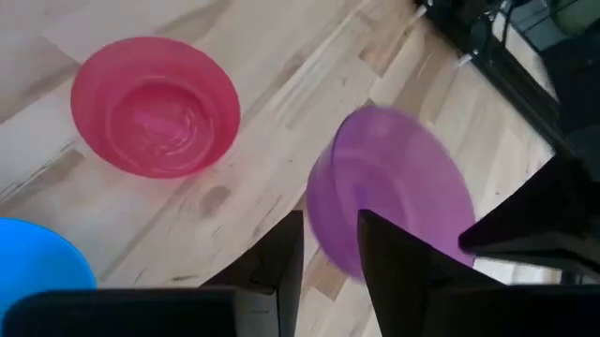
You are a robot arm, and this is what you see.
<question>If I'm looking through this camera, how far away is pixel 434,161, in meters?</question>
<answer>Approximately 0.220 meters</answer>
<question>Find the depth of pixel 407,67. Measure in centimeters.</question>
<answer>Approximately 43.4 centimeters</answer>
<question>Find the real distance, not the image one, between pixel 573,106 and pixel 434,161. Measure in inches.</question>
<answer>Approximately 4.8 inches</answer>
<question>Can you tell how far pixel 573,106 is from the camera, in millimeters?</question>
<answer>Approximately 99 millimeters</answer>
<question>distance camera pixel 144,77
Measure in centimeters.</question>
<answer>Approximately 26.9 centimeters</answer>
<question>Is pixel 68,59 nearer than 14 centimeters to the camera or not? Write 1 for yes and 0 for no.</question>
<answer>0</answer>
